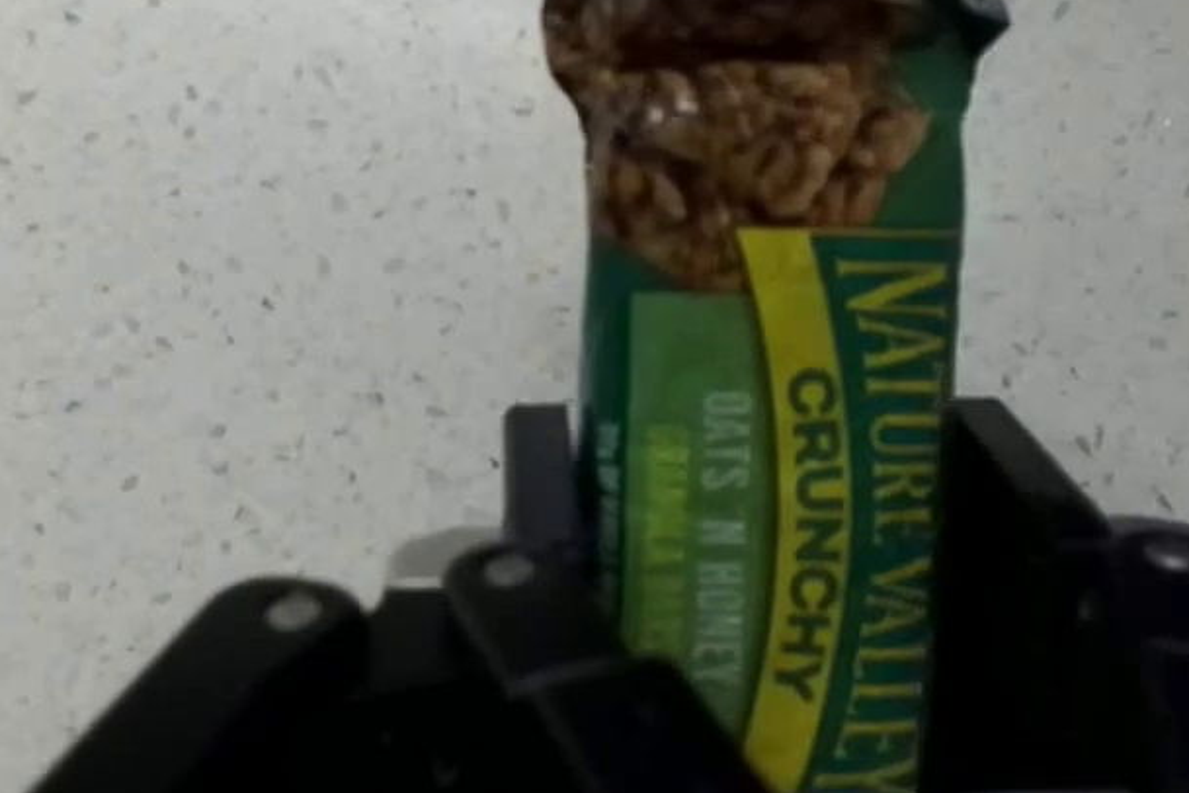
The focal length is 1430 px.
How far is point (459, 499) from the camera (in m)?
0.24
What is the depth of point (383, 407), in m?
0.25
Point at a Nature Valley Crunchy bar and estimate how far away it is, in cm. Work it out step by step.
Pixel: (766, 65)
Endpoints: (584, 363), (951, 353)
Size in the image = √((951 − 584)² + (363 − 353)²) = 367 px
Physical size ≈ 3.8 cm
Distance = focal length × physical size ÷ size in the image = 1430 × 3.8 ÷ 367 = 14.8 cm
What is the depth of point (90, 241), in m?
0.25
